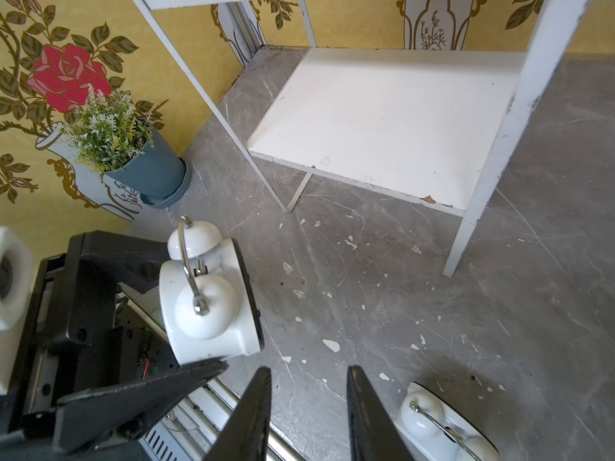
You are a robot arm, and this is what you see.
Compare the depth of point <357, 74> and point <35, 374>. Which is farther?

Point <357, 74> is the more distant one.

What's the distance to point <325, 233> from the camera position?

That's 18 in.

From the camera, how far is point <494, 64>?

Around 12 in.

What depth would a depth sensor at the camera report for point <604, 212>?

That's 14 in.

